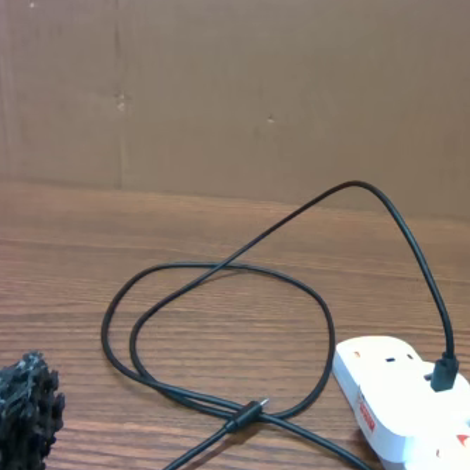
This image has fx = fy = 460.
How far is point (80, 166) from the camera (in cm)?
60.8
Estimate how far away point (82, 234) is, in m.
0.50
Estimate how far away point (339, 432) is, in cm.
30.3
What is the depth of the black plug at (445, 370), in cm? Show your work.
Actual span ≈ 2.1 cm
Edge pixels: (441, 390), (449, 355)
Span in the image = √((449 − 441)² + (390 − 355)²) = 36 px
Depth = focal length × actual span / span in the image = 460 × 2.1 / 36 = 26.8 cm
